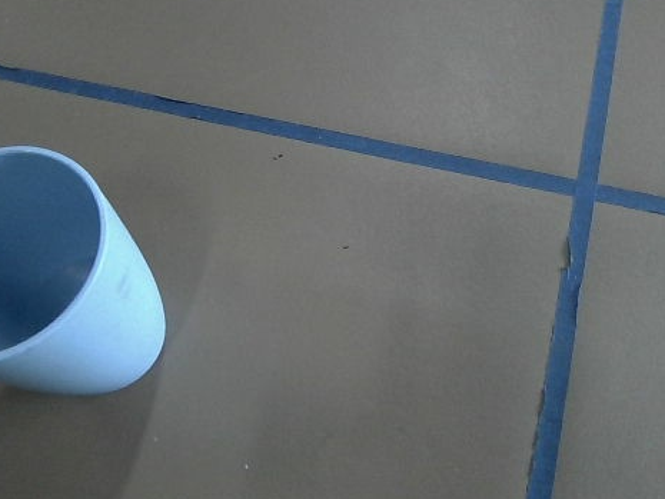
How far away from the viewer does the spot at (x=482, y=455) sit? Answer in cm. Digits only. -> 28.3
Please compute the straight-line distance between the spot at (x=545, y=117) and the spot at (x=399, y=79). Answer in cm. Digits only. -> 8.2
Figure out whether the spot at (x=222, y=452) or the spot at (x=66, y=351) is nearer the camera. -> spot at (x=66, y=351)
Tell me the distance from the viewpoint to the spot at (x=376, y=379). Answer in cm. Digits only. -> 30.0
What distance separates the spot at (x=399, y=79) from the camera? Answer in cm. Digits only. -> 36.5
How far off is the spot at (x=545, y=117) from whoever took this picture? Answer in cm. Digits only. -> 34.8
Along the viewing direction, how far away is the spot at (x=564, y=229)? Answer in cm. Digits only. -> 32.2
